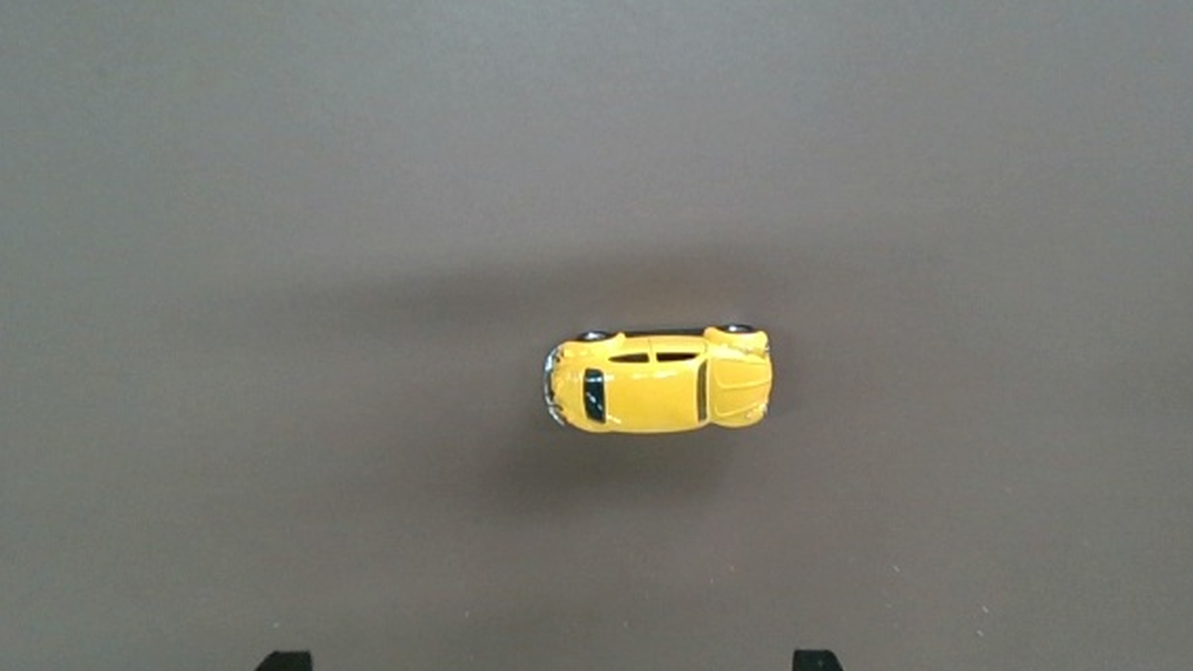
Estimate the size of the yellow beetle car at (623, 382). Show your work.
Actual span ≈ 11.0 cm
Edges: (543, 387), (771, 374)
Span in pixels = √((771 − 543)² + (387 − 374)²) = 228 px
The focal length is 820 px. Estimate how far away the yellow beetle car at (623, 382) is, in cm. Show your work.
Distance = focal length × actual span ÷ span in pixels = 820 × 11.0 ÷ 228 = 39.6 cm
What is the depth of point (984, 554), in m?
0.445
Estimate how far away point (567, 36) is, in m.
0.356
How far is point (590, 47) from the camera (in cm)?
35.8
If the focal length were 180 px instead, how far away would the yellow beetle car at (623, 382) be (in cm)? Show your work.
Distance = focal length × actual span ÷ span in pixels = 180 × 11.0 ÷ 228 = 8.7 cm
